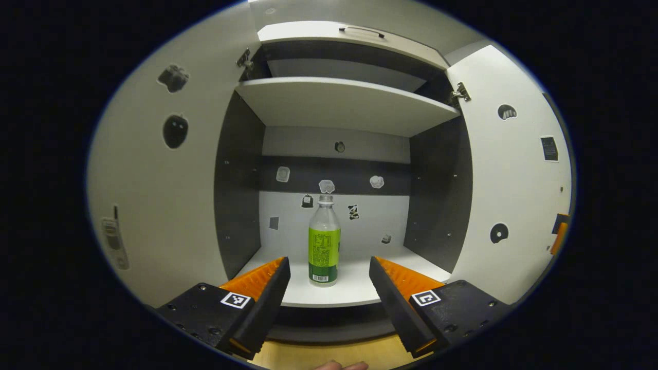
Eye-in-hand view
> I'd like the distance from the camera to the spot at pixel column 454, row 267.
0.238m
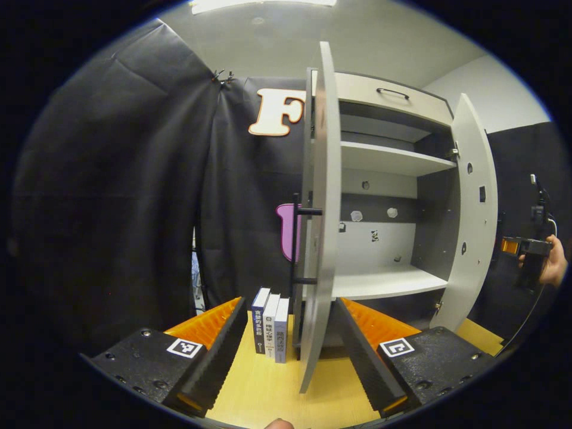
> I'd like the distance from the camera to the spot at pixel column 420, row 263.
0.616m
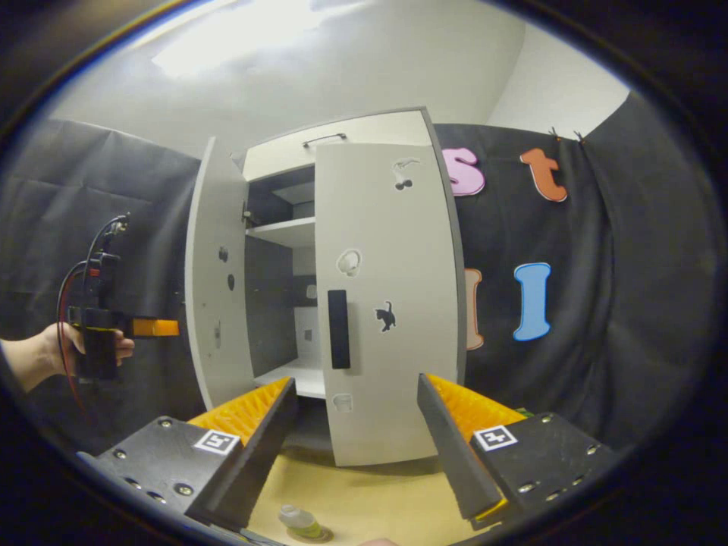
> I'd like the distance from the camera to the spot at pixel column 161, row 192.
0.662m
